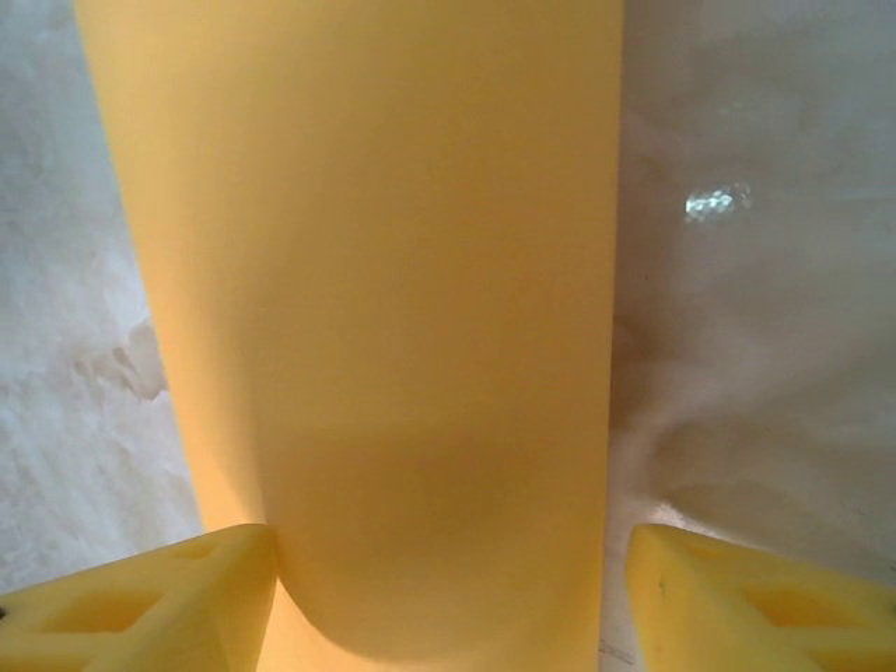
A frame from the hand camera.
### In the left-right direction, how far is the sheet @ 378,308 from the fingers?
0.011 meters to the left

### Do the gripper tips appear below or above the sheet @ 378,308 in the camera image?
below

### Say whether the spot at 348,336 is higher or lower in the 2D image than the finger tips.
higher

